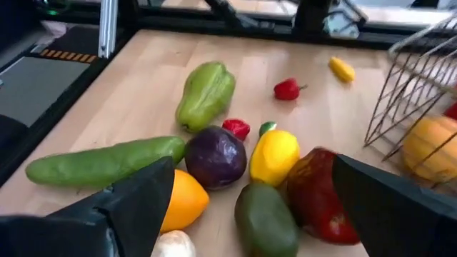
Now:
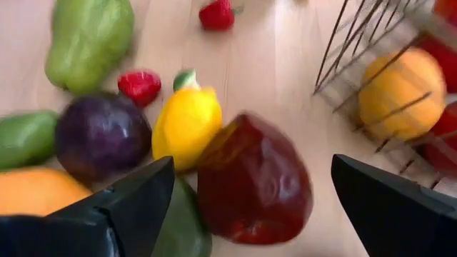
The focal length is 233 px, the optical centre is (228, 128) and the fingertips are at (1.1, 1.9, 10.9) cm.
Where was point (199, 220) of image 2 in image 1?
[293, 217]
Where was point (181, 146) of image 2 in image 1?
[275, 167]
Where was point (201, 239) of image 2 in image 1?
[294, 231]
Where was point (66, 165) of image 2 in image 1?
[193, 172]
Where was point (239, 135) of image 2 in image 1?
[316, 160]
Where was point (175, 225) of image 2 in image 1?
[275, 216]
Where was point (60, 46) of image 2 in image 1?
[192, 98]
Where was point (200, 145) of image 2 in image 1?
[286, 168]
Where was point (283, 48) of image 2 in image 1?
[336, 115]
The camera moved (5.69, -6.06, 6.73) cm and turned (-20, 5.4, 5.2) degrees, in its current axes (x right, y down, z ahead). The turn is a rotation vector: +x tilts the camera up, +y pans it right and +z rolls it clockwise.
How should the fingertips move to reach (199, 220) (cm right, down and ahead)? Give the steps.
In image 1: (293, 217)
Lens distortion: small
Without the rotation = (293, 217) rotated by (20, -5.4, -5.2) degrees = (270, 126)
Shift in y = 126 - 220 = -94 px
Pixels from centre = 126 - 128 = -2 px
Depth = (focal length * move down - pixels from centre * move ahead) / shift = (233 * (-6.06) - (-2) * 6.73) / (-94) = (-1411.98 - (-13.46)) / (-94) = -1398.52 / (-94) = 14.9 cm
Right of the camera = (x - centre x) * depth / focal length = (199 - 228) * 14.9 / 233 = -1.9 cm
Down from the camera = (y - centre y) * depth / focal length = (220 - 128) * 14.9 / 233 = 5.9 cm
From the fingertips = (right, down, depth) - fingertips = (-1.9, 5.9, 14.9) - (1.1, 1.9, 10.9) = (-3.0, 4.0, 4.0) cm
Between the fingers? no
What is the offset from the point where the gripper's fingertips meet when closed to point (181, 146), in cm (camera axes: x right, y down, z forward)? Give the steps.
In image 1: (275, 167)
Lens distortion: small
Without the rotation = (275, 167) rotated by (20, -5.4, -5.2) degrees = (252, 81)
Shift in x = 252 - 181 = 71 px
Pixels from centre = 252 - 228 = 24 px
Depth = (focal length * move right - pixels from centre * move ahead) / shift = (233 * 5.69 - 24 * 6.73) / 71 = (1325.77 - 161.52) / 71 = 1164.25 / 71 = 16.4 cm
Right of the camera = (x - centre x) * depth / focal length = (181 - 228) * 16.4 / 233 = -3.3 cm
Down from the camera = (y - centre y) * depth / focal length = (146 - 128) * 16.4 / 233 = 1.3 cm
From the fingertips = (right, down, depth) - fingertips = (-3.3, 1.3, 16.4) - (1.1, 1.9, 10.9) = (-4.4, -0.6, 5.5) cm
Between the fingers? no
